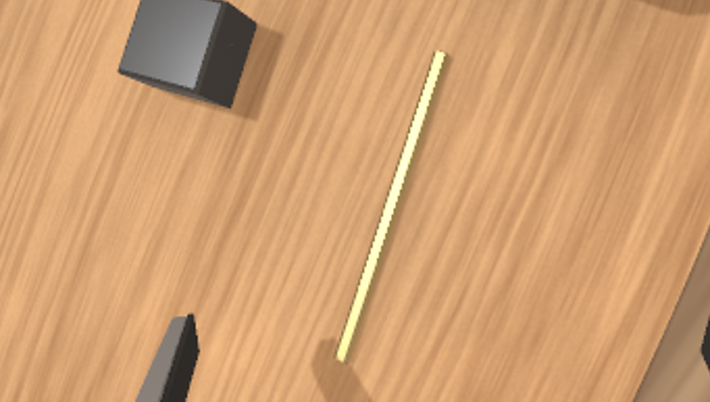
Input: need distance point <463, 363> to the block at <188, 44>
Options: 77 millimetres | 47 millimetres
Output: 77 millimetres
Input: Camera distance of point <182, 155>?
Options: 172 millimetres | 285 millimetres
Output: 172 millimetres
Input: What depth does the camera see the block at <188, 44> at?
Options: 44 millimetres | 82 millimetres | 154 millimetres | 23 millimetres
Output: 154 millimetres
Input: Point <255, 378> — depth?
Options: 77 millimetres | 166 millimetres
Output: 166 millimetres
Input: How far apart, point to point, are point <182, 155> and point <51, 250>?
Options: 25 millimetres | 53 millimetres | 37 millimetres | 77 millimetres
Output: 37 millimetres
Input: point <619, 38> further than 65 millimetres from cam
Options: Yes | No
Output: Yes
Input: For this image, determine the depth of point <311, 159>.
Options: 166 millimetres | 115 millimetres
Output: 166 millimetres
